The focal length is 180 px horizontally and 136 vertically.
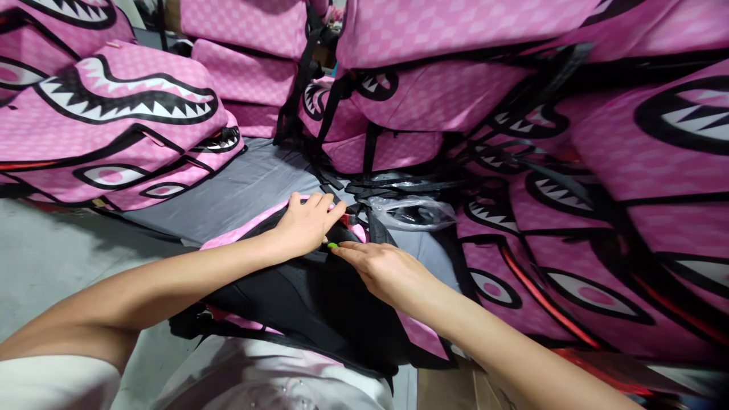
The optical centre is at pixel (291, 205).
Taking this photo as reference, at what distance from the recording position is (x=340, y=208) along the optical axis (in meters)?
0.294

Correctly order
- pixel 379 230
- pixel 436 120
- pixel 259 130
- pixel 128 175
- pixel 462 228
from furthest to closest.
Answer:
pixel 259 130 → pixel 462 228 → pixel 436 120 → pixel 128 175 → pixel 379 230

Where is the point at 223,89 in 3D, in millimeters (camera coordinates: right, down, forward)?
(-199, -450, 523)

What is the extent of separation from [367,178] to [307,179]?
0.187 metres

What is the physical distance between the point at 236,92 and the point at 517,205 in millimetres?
822

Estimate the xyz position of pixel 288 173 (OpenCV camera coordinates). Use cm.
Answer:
(-1.2, -14.5, 60.3)

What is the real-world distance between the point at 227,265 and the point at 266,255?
4.5 cm

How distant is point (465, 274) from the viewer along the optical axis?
454 millimetres

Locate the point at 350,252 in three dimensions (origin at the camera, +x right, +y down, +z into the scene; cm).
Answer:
(7.7, 8.1, 23.7)

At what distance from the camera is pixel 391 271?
19.3cm

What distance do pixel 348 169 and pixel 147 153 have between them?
20.63 inches

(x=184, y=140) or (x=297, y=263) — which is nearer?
(x=297, y=263)

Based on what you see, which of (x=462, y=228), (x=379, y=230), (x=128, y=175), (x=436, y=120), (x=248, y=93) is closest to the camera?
(x=379, y=230)

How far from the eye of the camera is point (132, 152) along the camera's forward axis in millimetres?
326

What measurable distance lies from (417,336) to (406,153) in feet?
1.805

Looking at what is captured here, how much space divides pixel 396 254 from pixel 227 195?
1.465 ft

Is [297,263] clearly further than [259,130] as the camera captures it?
No

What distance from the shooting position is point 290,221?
0.846ft

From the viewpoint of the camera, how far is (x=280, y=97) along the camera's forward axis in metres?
0.565

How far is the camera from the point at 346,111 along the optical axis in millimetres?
476

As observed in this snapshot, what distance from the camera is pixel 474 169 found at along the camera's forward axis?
0.542 m

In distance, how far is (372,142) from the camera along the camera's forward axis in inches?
17.53

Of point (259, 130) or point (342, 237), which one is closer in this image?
point (342, 237)
